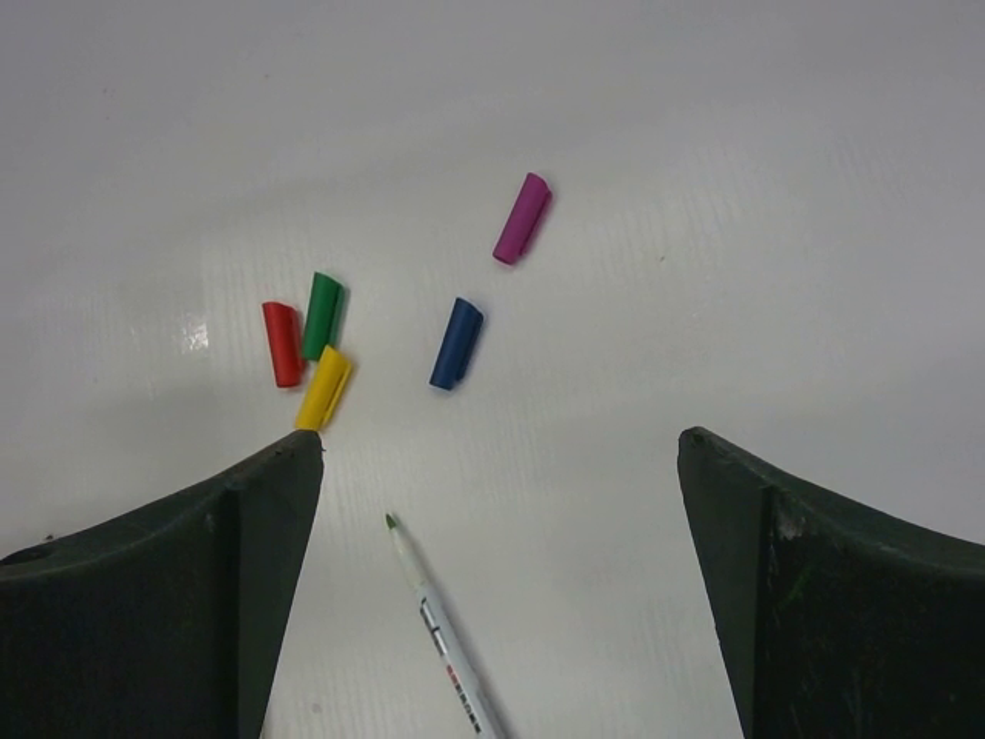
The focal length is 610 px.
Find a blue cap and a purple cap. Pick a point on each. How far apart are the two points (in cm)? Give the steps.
Blue cap: at (467, 319), depth ≈ 27.4 cm
Purple cap: at (534, 193), depth ≈ 27.5 cm
Difference in the image plane ≈ 6.5 cm
Depth difference = 27.5 - 27.4 = 0.1 cm
Distance = √(difference in the image plane² + depth difference²) = √(6.5² + 0.1²) = 6.5 cm
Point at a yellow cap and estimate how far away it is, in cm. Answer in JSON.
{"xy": [333, 368], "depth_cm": 28.3}
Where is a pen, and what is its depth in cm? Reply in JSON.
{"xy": [477, 707], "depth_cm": 25.3}
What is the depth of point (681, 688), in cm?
24.9
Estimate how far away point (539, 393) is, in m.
0.27
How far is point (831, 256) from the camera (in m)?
0.26
